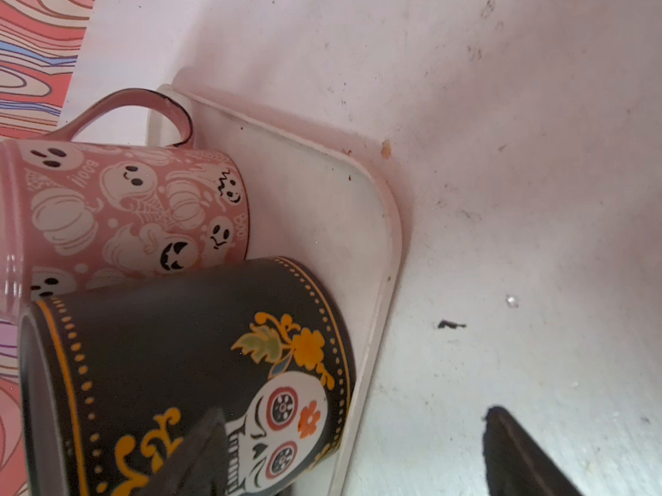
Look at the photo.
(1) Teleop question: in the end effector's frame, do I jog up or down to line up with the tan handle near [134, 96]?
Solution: up
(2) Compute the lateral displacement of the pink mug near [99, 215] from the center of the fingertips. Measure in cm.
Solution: left: 11.5
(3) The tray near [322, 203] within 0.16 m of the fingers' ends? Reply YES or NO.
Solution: YES
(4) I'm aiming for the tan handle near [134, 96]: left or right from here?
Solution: left
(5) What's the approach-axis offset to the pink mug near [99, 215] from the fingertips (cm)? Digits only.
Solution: 10.4
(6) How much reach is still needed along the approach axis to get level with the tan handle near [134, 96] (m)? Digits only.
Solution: 0.203
